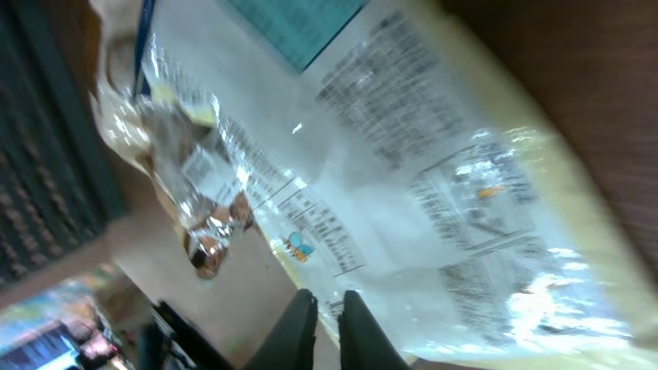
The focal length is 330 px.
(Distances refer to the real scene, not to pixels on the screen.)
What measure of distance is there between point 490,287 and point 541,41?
3.57 inches

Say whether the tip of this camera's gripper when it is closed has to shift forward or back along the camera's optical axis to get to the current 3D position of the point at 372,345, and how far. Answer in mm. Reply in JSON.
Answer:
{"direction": "back", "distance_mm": 33}

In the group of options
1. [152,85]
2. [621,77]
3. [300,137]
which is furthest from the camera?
[152,85]

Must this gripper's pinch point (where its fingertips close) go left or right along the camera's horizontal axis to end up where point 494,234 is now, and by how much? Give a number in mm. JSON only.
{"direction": "right", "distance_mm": 63}

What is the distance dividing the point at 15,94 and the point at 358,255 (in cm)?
46.9

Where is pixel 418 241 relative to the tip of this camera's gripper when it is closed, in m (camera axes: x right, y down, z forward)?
(0.041, -0.010, 0.050)

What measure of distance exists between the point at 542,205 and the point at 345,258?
0.305 ft

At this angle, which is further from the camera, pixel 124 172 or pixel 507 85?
pixel 124 172

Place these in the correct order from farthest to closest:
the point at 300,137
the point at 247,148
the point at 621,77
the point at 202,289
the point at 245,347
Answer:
1. the point at 202,289
2. the point at 245,347
3. the point at 247,148
4. the point at 300,137
5. the point at 621,77

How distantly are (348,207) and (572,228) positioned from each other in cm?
8.6

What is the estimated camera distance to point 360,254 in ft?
0.544

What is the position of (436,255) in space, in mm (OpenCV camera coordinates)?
(47, 31, 143)

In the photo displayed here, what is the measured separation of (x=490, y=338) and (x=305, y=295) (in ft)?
0.324

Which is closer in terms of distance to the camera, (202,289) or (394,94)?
(394,94)

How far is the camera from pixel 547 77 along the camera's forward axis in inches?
3.70

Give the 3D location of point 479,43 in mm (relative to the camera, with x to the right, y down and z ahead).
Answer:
(47, -43, 102)

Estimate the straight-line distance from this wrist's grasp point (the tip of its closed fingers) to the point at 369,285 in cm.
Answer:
8.2

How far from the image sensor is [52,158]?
16.97 inches

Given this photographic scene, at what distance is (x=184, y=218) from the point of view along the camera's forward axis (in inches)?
9.43

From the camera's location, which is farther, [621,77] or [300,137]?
[300,137]

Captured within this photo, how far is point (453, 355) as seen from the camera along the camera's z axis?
0.158 m

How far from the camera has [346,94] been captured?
0.138 meters

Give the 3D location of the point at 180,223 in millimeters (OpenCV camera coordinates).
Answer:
(-110, 30, 251)

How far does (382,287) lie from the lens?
0.168 m

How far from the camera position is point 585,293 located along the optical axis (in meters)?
0.110

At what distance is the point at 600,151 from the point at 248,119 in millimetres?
146

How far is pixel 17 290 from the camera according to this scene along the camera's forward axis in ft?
1.588
